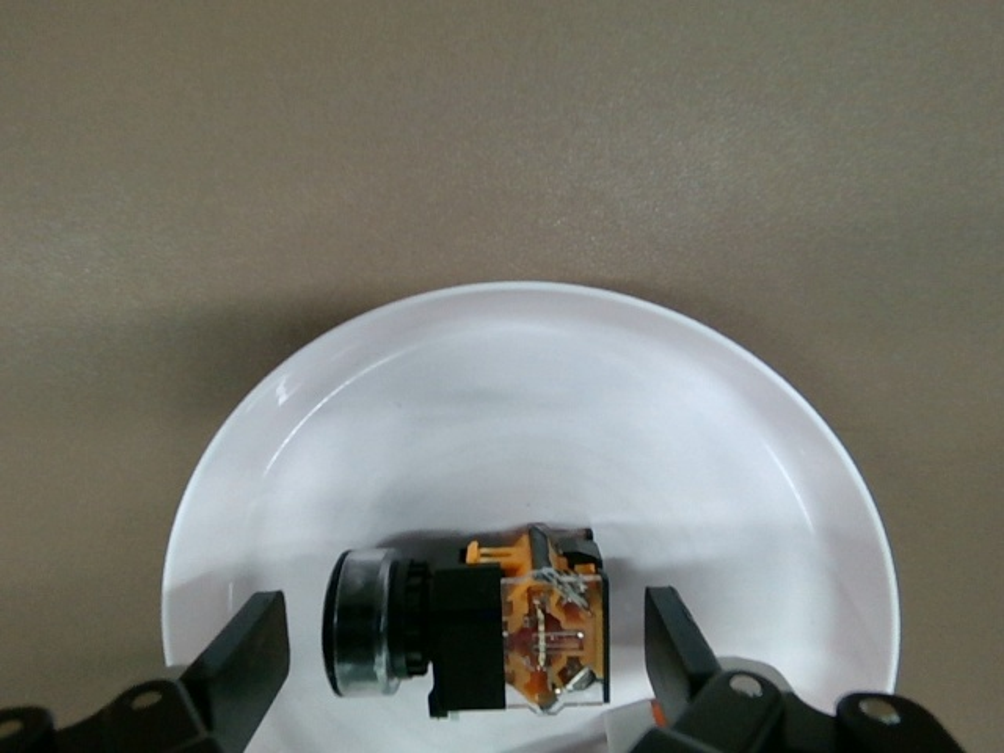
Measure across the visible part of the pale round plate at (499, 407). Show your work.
Physical span ~ 17.0 cm
Edge pixels: (178, 517), (877, 517)
Span in the image = 877 - 178 = 699 px
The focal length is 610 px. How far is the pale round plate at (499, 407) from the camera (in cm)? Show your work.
Distance = focal length * physical span / span in the image = 610 * 17.0 / 699 = 14.8 cm
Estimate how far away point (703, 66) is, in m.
0.145
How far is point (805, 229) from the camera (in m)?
0.150
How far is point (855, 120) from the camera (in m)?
0.146
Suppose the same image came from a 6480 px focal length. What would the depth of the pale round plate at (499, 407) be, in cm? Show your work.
Distance = focal length * physical span / span in the image = 6480 * 17.0 / 699 = 157.6 cm
